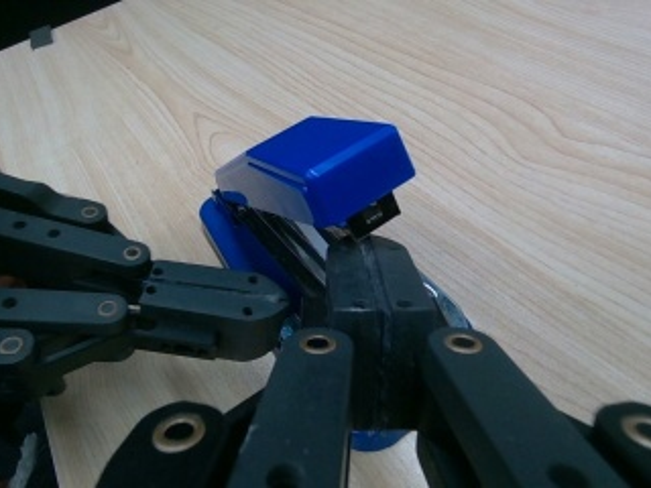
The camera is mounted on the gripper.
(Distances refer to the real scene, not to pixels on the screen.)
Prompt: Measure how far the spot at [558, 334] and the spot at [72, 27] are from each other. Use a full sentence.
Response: Going straight from the spot at [558, 334] to the spot at [72, 27] covers 50.1 cm.

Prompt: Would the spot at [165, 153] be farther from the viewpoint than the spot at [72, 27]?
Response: no

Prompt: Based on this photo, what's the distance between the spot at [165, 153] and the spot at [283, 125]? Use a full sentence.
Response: As the crow flies, the spot at [165, 153] to the spot at [283, 125] is 7.2 cm.

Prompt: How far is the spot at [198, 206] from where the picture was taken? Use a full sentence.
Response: In this image, the depth of the spot at [198, 206] is roughly 22.3 cm.

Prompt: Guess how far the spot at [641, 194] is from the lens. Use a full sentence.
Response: The spot at [641, 194] has a depth from the camera of 17.9 cm.

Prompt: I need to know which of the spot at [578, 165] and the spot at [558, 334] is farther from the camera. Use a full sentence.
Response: Ranking the spot at [578, 165] and the spot at [558, 334] by depth, the farther comes out as the spot at [578, 165].

